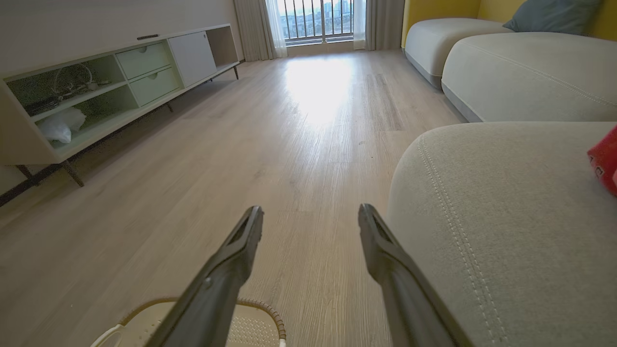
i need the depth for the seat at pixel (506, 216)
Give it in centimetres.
23.0 centimetres.
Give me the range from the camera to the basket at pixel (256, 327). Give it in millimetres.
Roughly 382 millimetres from the viewpoint.
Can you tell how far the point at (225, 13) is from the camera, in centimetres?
The depth is 282.3 centimetres.
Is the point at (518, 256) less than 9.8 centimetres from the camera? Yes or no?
No
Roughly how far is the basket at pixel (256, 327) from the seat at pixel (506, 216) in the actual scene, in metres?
approx 0.377 metres
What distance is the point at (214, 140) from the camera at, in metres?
Somewhere near 1.318 metres.
